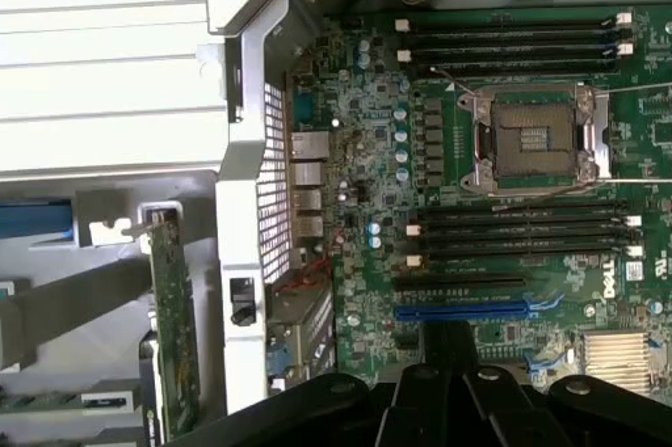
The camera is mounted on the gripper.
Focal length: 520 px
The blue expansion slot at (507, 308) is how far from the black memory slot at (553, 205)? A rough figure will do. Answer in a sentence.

The distance of the black memory slot at (553, 205) from the blue expansion slot at (507, 308) is about 8 cm.

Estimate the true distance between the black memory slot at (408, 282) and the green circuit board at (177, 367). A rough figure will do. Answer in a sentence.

A string stretched from the black memory slot at (408, 282) to the green circuit board at (177, 367) would measure 16 cm.

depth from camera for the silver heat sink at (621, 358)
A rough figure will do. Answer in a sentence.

From the lens, the silver heat sink at (621, 358) is about 35 cm away.

